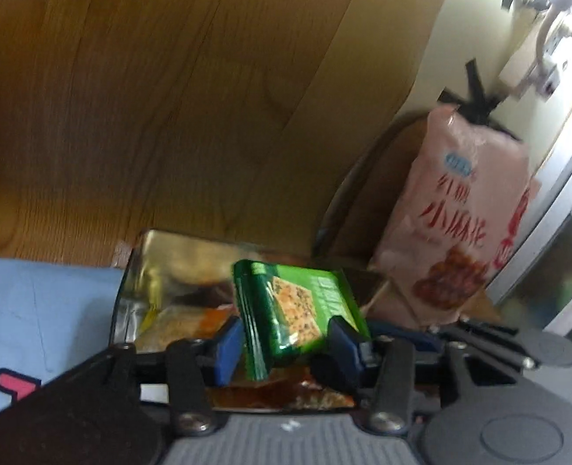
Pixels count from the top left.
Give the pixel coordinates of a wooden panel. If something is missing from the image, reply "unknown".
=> [195, 100]
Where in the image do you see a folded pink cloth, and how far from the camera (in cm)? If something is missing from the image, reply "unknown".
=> unknown
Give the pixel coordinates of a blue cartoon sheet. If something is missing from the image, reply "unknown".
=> [19, 306]
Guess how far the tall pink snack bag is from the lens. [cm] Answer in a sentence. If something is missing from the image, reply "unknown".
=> From the viewpoint of this photo, the tall pink snack bag is 30.1cm away.
